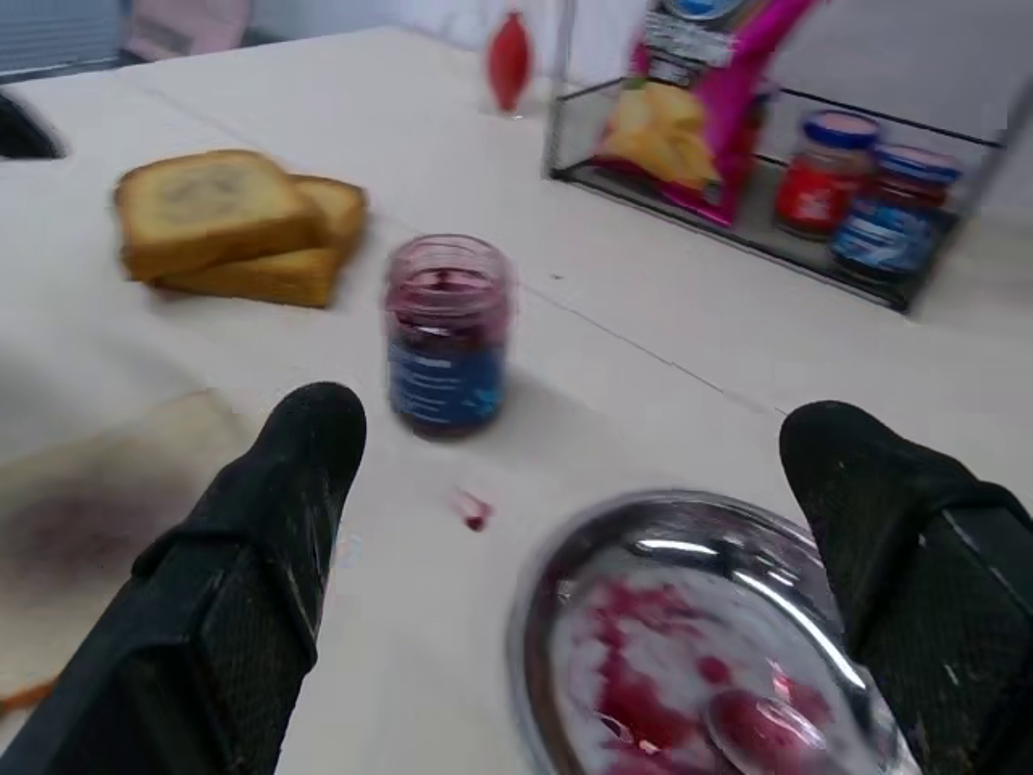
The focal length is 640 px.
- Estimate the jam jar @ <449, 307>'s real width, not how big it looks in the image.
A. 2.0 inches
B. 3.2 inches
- A. 2.0 inches
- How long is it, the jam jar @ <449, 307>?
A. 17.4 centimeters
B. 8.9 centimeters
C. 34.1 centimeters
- B. 8.9 centimeters
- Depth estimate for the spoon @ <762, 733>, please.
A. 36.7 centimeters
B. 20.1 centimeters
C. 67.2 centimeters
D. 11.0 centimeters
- B. 20.1 centimeters
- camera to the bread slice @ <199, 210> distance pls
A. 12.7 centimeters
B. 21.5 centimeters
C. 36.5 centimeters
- C. 36.5 centimeters
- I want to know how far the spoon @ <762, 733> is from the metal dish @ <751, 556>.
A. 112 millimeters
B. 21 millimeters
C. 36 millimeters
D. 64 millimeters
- D. 64 millimeters
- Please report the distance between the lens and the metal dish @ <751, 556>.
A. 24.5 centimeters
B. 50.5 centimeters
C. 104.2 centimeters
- A. 24.5 centimeters
